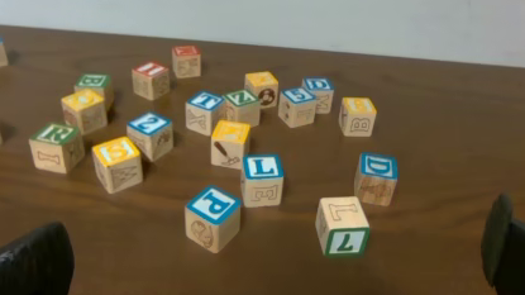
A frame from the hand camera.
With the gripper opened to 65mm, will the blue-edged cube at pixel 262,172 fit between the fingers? Yes
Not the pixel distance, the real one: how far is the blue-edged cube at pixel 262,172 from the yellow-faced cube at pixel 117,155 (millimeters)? Approx. 118mm
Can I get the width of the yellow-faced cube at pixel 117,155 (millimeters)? Approx. 35mm
